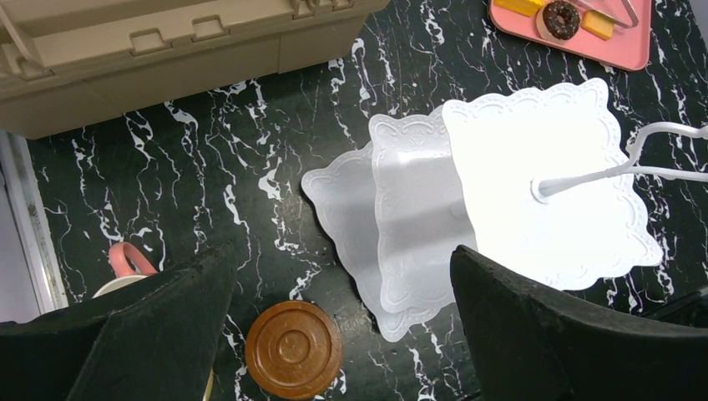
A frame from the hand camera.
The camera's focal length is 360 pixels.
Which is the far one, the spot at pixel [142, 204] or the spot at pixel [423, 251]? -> the spot at pixel [142, 204]
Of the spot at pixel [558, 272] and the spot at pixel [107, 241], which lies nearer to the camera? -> the spot at pixel [558, 272]
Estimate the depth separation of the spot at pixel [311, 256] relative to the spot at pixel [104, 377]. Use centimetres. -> 40.6 centimeters
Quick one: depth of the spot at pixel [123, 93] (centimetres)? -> 38.3 centimeters
